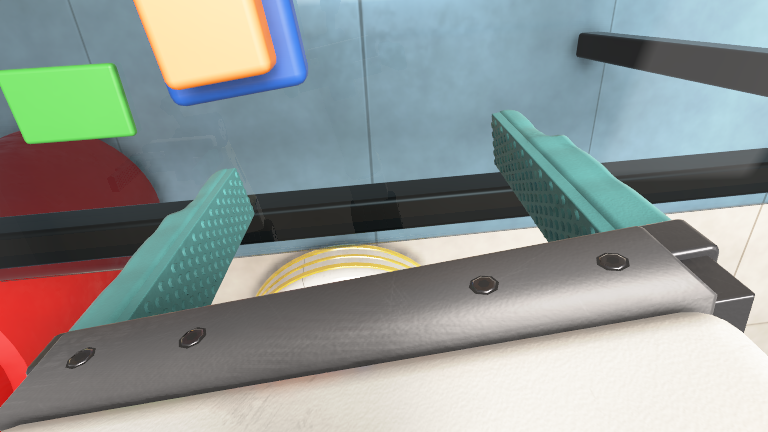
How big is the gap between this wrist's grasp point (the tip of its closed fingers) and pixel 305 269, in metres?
0.912

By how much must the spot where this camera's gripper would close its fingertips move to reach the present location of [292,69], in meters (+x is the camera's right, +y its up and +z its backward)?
(-0.051, 0.071, -0.084)

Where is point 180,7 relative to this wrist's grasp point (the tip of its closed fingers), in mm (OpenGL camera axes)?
(-96, 85, -31)

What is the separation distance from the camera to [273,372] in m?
0.062

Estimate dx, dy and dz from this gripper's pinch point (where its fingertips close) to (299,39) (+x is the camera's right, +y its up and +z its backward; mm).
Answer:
(-46, 91, -84)

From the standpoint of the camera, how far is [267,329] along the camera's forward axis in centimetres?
7.0

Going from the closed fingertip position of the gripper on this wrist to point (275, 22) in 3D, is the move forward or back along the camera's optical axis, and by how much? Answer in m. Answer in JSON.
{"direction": "forward", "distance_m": 0.071}

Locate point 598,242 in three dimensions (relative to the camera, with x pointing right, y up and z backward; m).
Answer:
(0.037, -0.005, -0.072)

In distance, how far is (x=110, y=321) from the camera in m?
0.100

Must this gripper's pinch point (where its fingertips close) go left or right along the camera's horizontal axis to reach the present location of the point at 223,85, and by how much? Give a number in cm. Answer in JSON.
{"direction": "left", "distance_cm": 9.5}

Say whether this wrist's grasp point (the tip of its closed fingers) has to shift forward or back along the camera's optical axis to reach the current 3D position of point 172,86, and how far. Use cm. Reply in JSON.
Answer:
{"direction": "forward", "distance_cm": 4.8}

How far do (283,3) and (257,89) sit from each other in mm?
54

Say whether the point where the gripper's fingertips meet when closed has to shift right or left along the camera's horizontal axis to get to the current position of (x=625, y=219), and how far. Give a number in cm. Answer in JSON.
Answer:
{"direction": "right", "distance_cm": 6.1}

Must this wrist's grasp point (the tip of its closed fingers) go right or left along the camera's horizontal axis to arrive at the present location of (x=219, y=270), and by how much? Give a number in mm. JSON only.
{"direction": "left", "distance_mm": 51}

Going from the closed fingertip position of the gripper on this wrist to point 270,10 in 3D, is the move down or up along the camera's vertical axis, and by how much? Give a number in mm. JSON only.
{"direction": "up", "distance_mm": 101}

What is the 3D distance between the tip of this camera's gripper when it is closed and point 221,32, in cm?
11.5

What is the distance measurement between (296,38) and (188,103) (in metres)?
0.082

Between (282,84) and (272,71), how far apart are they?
0.010 m

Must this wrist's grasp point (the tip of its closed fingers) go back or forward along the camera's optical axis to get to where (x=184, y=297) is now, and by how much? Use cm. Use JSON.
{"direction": "back", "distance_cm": 5.9}

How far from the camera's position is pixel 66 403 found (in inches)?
2.57
